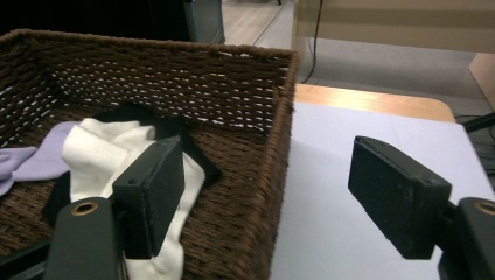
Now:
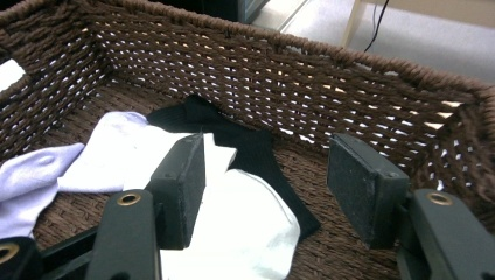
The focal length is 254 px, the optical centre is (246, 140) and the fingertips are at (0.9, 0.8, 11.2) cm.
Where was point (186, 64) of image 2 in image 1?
[119, 78]
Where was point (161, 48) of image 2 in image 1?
[98, 68]
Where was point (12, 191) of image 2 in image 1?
out of view
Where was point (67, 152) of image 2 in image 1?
[20, 152]
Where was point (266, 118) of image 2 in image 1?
[186, 112]
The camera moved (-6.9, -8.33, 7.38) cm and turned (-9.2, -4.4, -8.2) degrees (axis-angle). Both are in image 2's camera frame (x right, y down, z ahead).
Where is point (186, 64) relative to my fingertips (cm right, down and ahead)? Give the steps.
Same point in image 1: (119, 78)
Lens distortion: small
With the camera's turn undone = (119, 78) rotated by (9.2, 4.4, 8.2) degrees = (149, 19)
Disparity in y = 19 − 64 = -45 px
Pixels from centre = 19 − 140 = -121 px
Depth = (focal length × move down − pixels from centre × move ahead) ÷ disparity = (254 × (-8.33) − (-121) × 7.38) ÷ (-45) = (-2115.82 − (-892.98)) ÷ (-45) = -1222.84 ÷ (-45) = 27.2 cm
Right of the camera = (x − centre x) × depth ÷ focal length = (186 − 246) × 27.2 ÷ 254 = -6.4 cm
Down from the camera = (y − centre y) × depth ÷ focal length = (64 − 140) × 27.2 ÷ 254 = -8.1 cm
Offset = (right, down, depth) − fingertips = (-6.4, -8.1, 27.2) − (0.9, 0.8, 11.2) = (-7.3, -8.9, 16.0) cm
Is that point where the fingertips would close? no
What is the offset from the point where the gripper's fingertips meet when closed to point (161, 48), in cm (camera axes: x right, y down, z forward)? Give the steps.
Same point in image 1: (98, 68)
Lens distortion: small
With the camera's turn undone = (98, 68) rotated by (9.2, 4.4, 8.2) degrees = (129, 5)
Disparity in y = 5 − 48 = -43 px
Pixels from centre = 5 − 140 = -135 px
Depth = (focal length × move down − pixels from centre × move ahead) ÷ disparity = (254 × (-8.33) − (-135) × 7.38) ÷ (-43) = (-2115.82 − (-996.3)) ÷ (-43) = -1119.52 ÷ (-43) = 26.0 cm
Right of the camera = (x − centre x) × depth ÷ focal length = (161 − 246) × 26.0 ÷ 254 = -8.7 cm
Down from the camera = (y − centre y) × depth ÷ focal length = (48 − 140) × 26.0 ÷ 254 = -9.4 cm
Offset = (right, down, depth) − fingertips = (-8.7, -9.4, 26.0) − (0.9, 0.8, 11.2) = (-9.6, -10.2, 14.8) cm
Is that point where the fingertips would close? no
